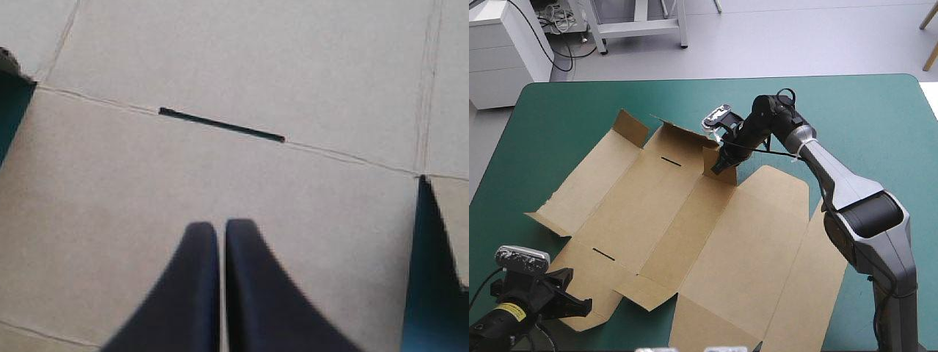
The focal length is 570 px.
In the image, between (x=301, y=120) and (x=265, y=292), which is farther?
(x=301, y=120)

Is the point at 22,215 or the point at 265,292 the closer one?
the point at 265,292

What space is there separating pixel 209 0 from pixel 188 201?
0.103 meters

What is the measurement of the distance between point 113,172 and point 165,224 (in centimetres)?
3.3

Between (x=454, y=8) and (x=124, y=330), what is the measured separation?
10.02 inches

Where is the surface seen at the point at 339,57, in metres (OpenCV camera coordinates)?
(0.050, -0.057, 0.269)

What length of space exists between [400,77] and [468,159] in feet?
0.154

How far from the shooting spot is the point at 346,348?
0.245 feet

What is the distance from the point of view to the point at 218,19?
0.897 ft

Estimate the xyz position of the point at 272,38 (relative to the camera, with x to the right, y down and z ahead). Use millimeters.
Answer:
(19, -67, 271)

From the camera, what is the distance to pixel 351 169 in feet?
0.830

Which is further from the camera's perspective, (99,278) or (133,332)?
(99,278)

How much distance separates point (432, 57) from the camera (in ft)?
0.886

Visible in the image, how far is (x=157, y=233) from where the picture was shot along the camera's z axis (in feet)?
0.793

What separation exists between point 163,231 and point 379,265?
3.54 inches

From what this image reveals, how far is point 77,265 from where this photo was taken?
0.777ft

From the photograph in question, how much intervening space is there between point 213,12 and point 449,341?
0.177 m

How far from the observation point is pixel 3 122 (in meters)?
0.252

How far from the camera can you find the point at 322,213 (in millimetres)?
247

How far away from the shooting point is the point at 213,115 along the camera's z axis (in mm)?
259

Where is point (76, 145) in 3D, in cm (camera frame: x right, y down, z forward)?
(-7.1, -1.3, 25.2)
